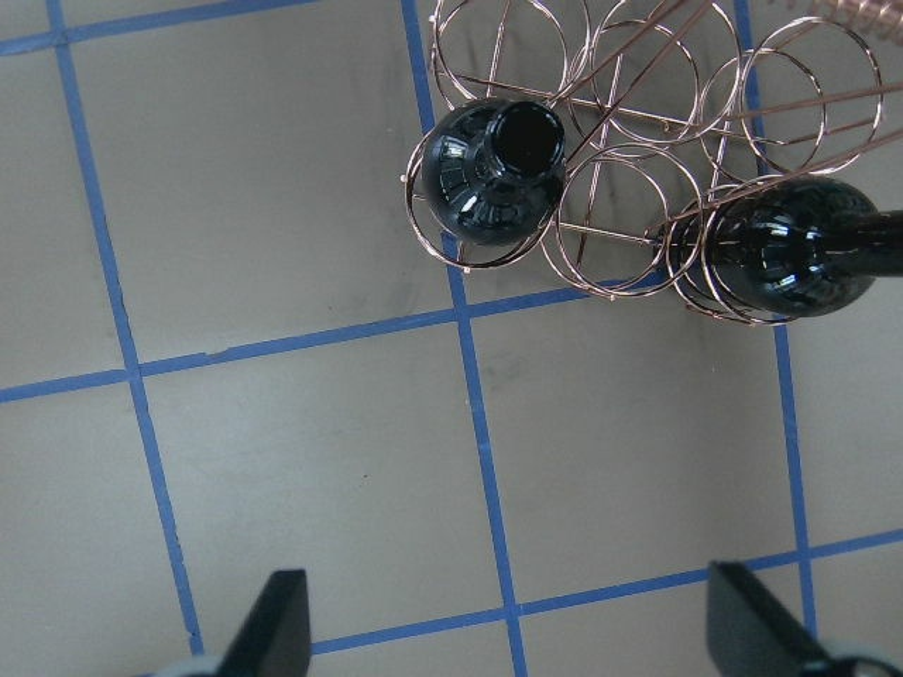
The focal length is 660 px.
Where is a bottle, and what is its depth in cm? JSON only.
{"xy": [494, 158], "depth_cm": 22.6}
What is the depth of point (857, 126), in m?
0.47
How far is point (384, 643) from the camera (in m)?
0.51
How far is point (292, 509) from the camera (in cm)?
49.7
